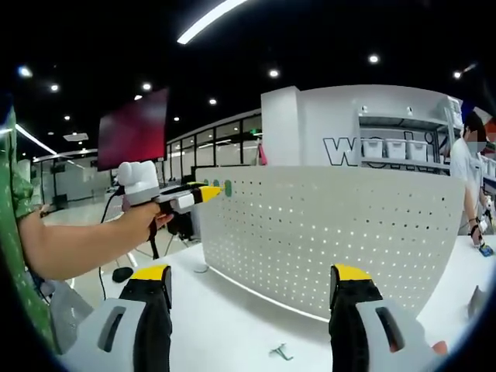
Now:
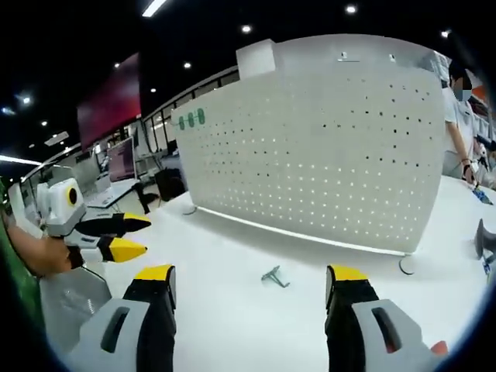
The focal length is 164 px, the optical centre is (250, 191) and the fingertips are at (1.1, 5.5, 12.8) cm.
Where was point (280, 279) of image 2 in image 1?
[285, 353]
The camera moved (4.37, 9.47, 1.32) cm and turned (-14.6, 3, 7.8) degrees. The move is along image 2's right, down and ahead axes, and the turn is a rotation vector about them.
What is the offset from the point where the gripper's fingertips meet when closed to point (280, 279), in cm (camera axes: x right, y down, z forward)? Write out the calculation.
Match in image 1: (285, 353)
Lens distortion: too large to triangulate
Depth ≈ 27.2 cm
Right of the camera ≈ 5.5 cm
Down from the camera ≈ 16.6 cm
From the fingertips = (right, down, depth) - fingertips = (5.5, 16.6, 27.2) - (1.1, 5.5, 12.8) = (4.4, 11.1, 14.4) cm
If I closed now, would that point be between the fingertips? no
